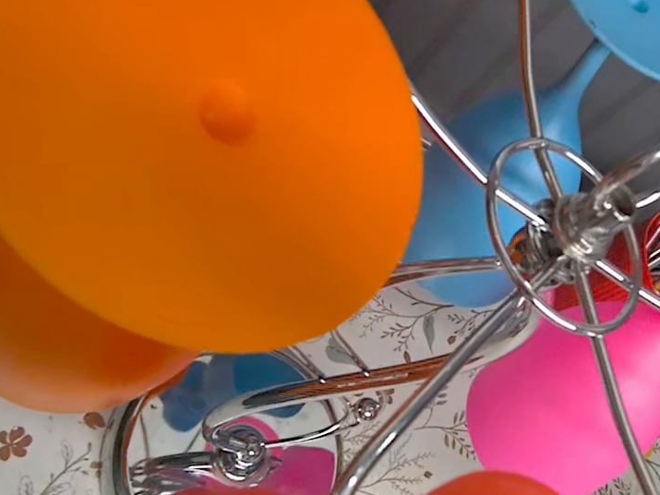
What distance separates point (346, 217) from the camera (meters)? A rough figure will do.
0.12 m

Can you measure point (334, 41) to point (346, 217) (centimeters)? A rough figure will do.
3 cm

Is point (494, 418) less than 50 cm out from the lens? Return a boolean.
True

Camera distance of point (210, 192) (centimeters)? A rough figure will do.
11 cm

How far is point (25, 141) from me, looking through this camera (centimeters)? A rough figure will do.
10 cm

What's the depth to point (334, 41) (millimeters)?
124 mm

